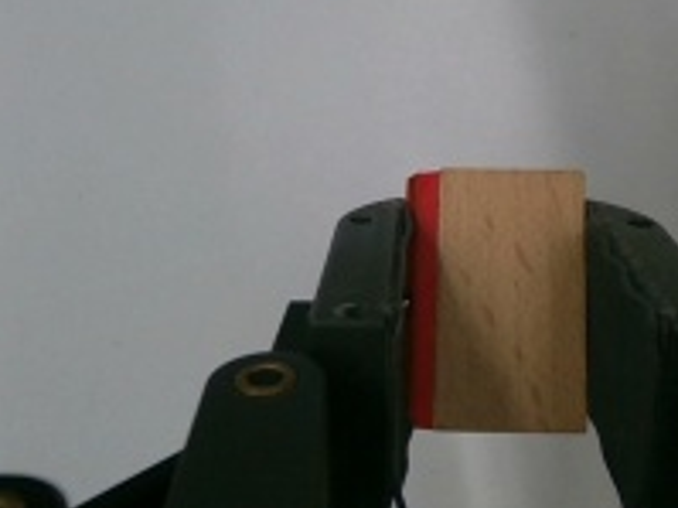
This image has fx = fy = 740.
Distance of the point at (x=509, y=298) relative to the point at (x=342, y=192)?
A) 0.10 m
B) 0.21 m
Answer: A) 0.10 m
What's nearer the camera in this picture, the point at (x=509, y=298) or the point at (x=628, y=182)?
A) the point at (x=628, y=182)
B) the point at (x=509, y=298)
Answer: B) the point at (x=509, y=298)
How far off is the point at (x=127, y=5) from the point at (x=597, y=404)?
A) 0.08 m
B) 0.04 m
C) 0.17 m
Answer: C) 0.17 m
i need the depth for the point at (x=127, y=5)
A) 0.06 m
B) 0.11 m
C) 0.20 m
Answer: C) 0.20 m
